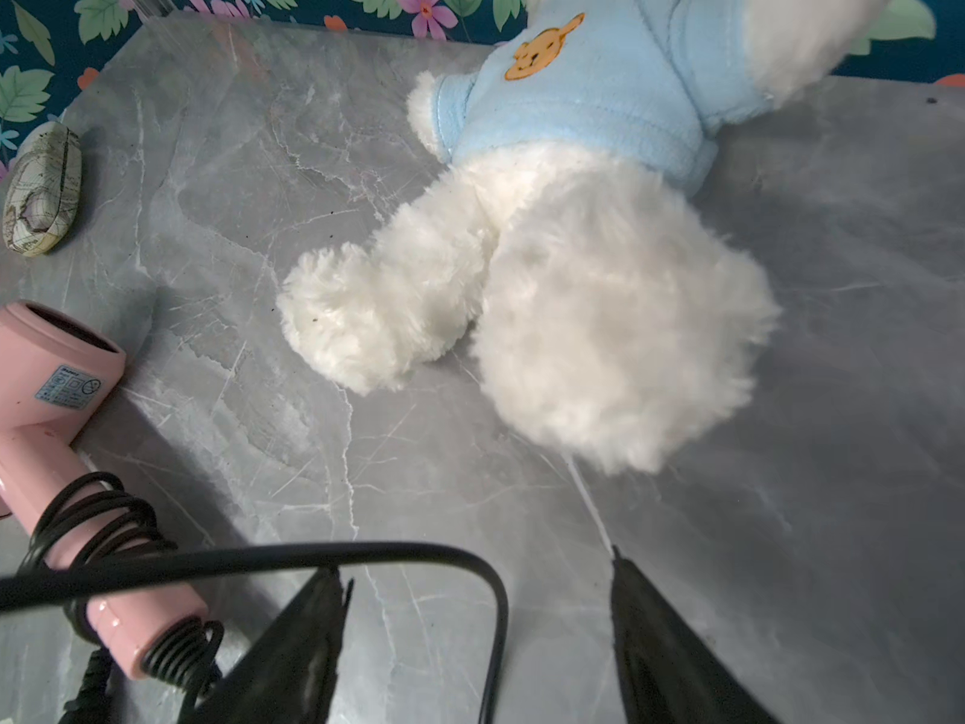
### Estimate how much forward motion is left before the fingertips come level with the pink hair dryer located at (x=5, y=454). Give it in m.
Roughly 0.117 m ahead of the tips.

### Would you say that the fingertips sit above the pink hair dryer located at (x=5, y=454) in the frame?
No.

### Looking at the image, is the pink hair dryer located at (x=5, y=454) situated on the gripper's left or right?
Pretty sure it's left.

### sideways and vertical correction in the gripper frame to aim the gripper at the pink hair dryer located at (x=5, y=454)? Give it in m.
You'd move 0.261 m to the left and 0.063 m down.

